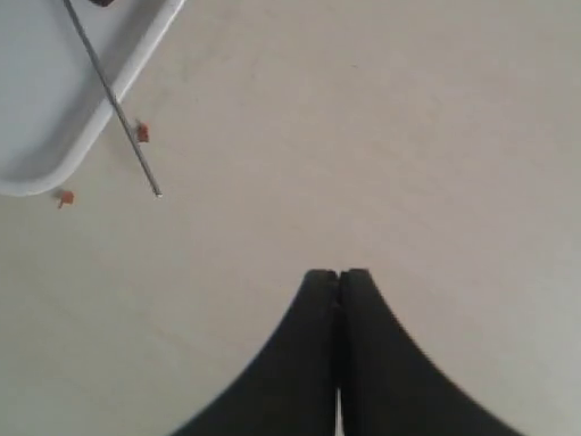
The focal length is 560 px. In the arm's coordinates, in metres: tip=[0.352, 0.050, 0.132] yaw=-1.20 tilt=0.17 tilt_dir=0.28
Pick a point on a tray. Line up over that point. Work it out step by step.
Tray: pixel (41, 108)
Where the gripper would land: (326, 166)
Gap right in the image ≈ -0.130 m
Gap up in the image ≈ 0.024 m
Image right, in the arm's axes = (cos(yaw), sin(yaw)) = (cos(-1.20), sin(-1.20)) = (0.362, -0.932)
Image up, in the arm's axes = (-sin(yaw), cos(yaw)) = (0.932, 0.362)
Move = gap right × image right + gap up × image up = -0.130 × (0.362, -0.932) + 0.024 × (0.932, 0.362) = (-0.025, 0.130) m
New position = tip + move = (0.352, 0.050) + (-0.025, 0.130) = (0.327, 0.180) m
Length of the move = √((-0.025)² + 0.130²) = 0.132 m
Already lined up (within 0.02 m)? 0.132 ≥ 0.02, so no
